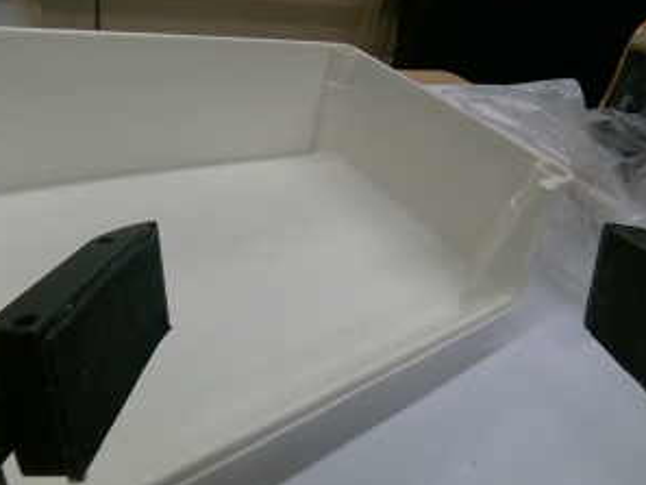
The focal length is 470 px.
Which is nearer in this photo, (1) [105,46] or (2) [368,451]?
(2) [368,451]

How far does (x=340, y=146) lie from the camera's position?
14.12 inches

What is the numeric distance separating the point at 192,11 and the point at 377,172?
1392mm

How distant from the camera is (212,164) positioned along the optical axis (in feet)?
1.047

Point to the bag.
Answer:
(618, 146)

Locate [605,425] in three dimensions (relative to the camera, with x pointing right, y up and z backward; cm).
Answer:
(13.1, -8.5, -21.7)

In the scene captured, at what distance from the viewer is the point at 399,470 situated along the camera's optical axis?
0.181 metres

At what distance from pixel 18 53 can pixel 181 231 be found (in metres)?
0.114

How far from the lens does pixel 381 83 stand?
319 millimetres

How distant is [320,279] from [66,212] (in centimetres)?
14.1

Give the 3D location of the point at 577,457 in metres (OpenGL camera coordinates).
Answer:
(0.109, -0.092, -0.201)

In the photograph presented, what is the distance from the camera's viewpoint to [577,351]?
25.2cm

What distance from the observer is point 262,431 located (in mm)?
147

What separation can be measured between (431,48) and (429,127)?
55.21 inches

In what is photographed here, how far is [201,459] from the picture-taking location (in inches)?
5.40

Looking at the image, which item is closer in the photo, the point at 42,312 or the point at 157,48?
the point at 42,312

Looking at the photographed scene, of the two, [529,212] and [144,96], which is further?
[144,96]

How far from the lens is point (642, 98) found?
0.291 m
